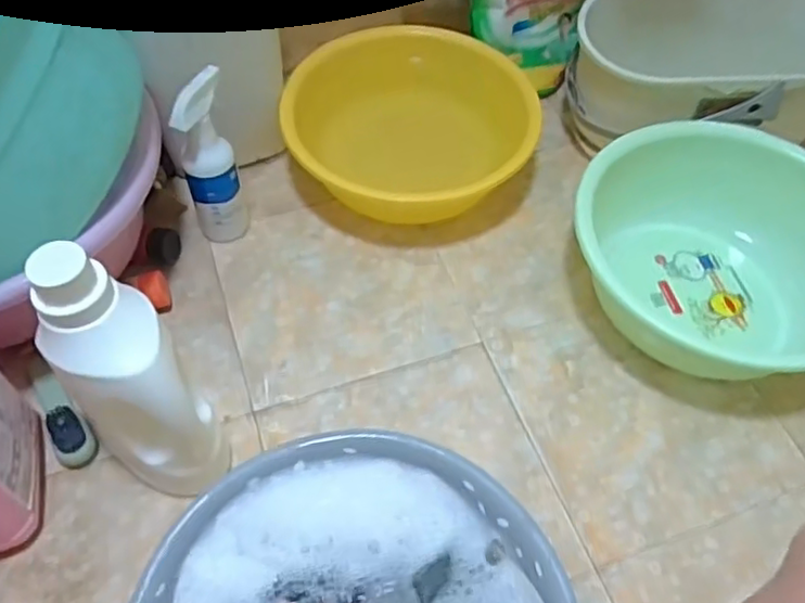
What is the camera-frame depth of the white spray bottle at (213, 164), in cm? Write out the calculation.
Opposite edges: (195, 75), (229, 242)
True span across the line of sight ~ 19.4 cm
Span in pixels = sqrt((229 - 195)**2 + (242 - 75)**2) = 170 px
Focal length ~ 700 px
Distance = focal length * true span / span in pixels = 700 * 19.4 / 170 = 79.9 cm
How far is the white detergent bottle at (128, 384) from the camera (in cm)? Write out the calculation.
Opposite edges: (41, 245), (204, 491)
True span across the line of sight ~ 25.7 cm
Span in pixels = sqrt((204 - 41)**2 + (491 - 245)**2) = 295 px
Distance = focal length * true span / span in pixels = 700 * 25.7 / 295 = 61.0 cm
